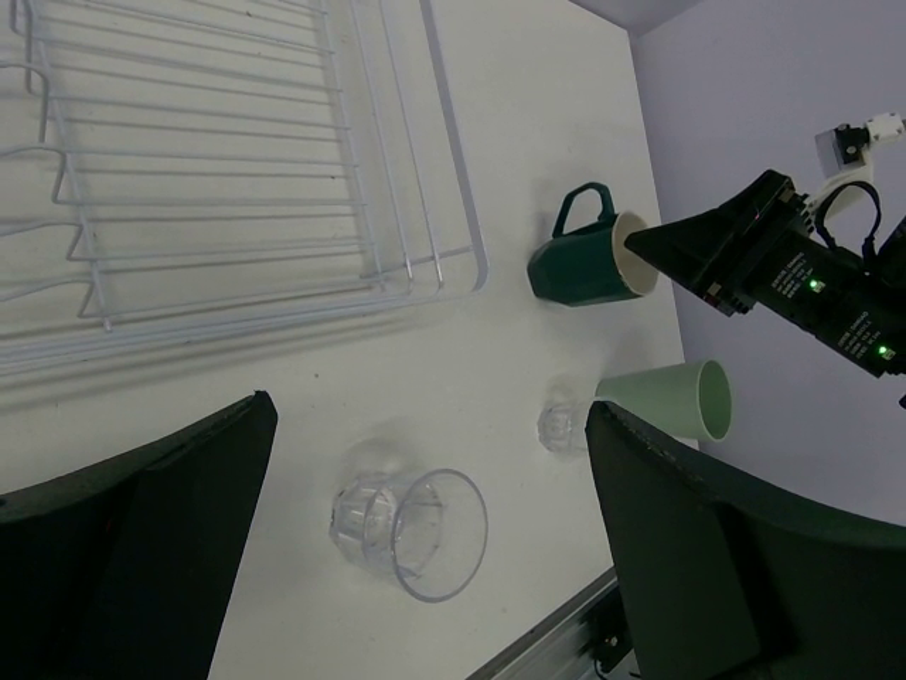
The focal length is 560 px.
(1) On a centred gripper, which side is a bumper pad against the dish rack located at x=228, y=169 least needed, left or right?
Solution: right
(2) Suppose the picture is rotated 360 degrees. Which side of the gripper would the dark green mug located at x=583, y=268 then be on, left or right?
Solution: right
